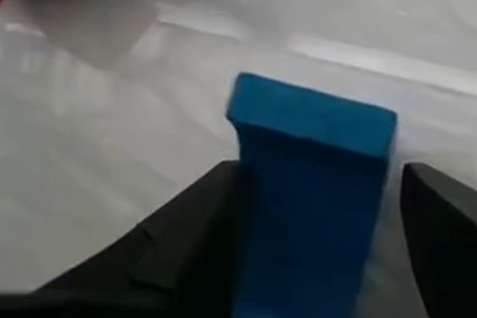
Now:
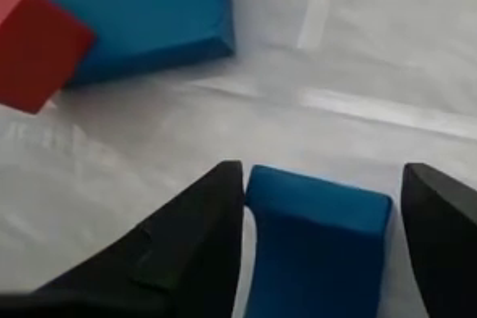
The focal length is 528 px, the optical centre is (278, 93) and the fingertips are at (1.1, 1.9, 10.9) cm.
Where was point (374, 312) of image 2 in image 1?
[367, 241]
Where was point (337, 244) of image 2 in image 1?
[327, 165]
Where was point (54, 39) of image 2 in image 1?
out of view
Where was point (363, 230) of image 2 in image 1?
[361, 150]
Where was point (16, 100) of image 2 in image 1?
out of view
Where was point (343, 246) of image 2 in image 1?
[337, 169]
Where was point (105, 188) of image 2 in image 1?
[74, 102]
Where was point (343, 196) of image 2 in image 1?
[339, 110]
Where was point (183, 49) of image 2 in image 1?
out of view
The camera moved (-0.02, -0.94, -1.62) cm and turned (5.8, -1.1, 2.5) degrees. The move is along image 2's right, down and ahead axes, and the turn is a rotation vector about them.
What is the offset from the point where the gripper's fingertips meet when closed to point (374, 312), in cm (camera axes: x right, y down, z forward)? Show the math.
Match in image 1: (367, 241)
Lens distortion: small
Without the rotation = (367, 241) rotated by (-5.8, 1.1, -2.5) degrees = (389, 297)
Parallax in x = 389 - 374 = 15 px
Pixels from centre = 389 - 278 = 111 px
Depth = (focal length · move right - pixels from centre · move ahead) / parallax = (528 · (-0.02) - 111 · (-1.62)) / 15 = (-10.56 - (-179.82)) / 15 = 169.26 / 15 = 11.3 cm
Right of the camera = (x - centre x) · depth / focal length = (374 - 278) · 11.3 / 528 = 2.1 cm
Down from the camera = (y - centre y) · depth / focal length = (312 - 93) · 11.3 / 528 = 4.7 cm
Offset = (right, down, depth) - fingertips = (2.1, 4.7, 11.3) - (1.1, 1.9, 10.9) = (1.0, 2.8, 0.4) cm
Would closing now pinch that exact spot? no
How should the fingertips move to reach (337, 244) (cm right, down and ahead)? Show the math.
Match in image 1: (327, 165)
Lens distortion: small
Without the rotation = (327, 165) rotated by (-5.8, 1.1, -2.5) degrees = (343, 218)
Parallax in y = 218 - 244 = -26 px
Pixels from centre = 218 - 93 = 125 px
Depth = (focal length · move down - pixels from centre · move ahead) / parallax = (528 · (-0.94) - 125 · (-1.62)) / (-26) = (-496.32 - (-202.5)) / (-26) = -293.82 / (-26) = 11.3 cm
Right of the camera = (x - centre x) · depth / focal length = (337 - 278) · 11.3 / 528 = 1.3 cm
Down from the camera = (y - centre y) · depth / focal length = (244 - 93) · 11.3 / 528 = 3.2 cm
Offset = (right, down, depth) - fingertips = (1.3, 3.2, 11.3) - (1.1, 1.9, 10.9) = (0.2, 1.3, 0.4) cm
Would closing now pinch that exact spot? maybe
